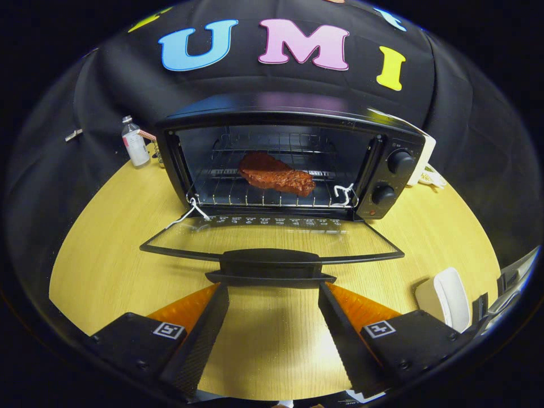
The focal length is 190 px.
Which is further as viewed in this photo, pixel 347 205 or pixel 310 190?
pixel 310 190

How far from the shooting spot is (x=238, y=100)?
0.714ft

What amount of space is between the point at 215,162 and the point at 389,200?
30.3 centimetres

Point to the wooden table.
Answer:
(102, 272)

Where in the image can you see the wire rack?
[243,195]

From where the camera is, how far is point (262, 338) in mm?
154

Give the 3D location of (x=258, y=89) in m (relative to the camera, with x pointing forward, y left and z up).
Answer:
(0.566, 0.052, 0.493)

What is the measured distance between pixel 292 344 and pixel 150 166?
56.9 cm

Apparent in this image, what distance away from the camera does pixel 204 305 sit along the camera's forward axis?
0.102 m

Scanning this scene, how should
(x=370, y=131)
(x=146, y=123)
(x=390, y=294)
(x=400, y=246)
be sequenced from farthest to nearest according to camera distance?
(x=146, y=123) → (x=400, y=246) → (x=390, y=294) → (x=370, y=131)

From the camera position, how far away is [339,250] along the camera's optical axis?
25.0cm

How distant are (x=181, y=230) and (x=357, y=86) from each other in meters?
0.838

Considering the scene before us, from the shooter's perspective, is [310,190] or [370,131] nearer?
[370,131]

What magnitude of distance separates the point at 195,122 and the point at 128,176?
418 mm

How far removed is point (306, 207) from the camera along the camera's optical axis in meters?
0.287

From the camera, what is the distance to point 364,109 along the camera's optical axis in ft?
0.721

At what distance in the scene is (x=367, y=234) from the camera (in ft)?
0.886

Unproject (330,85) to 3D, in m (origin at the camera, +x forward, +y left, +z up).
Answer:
(0.562, -0.227, 0.538)

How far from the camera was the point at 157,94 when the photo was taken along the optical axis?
1.599 feet
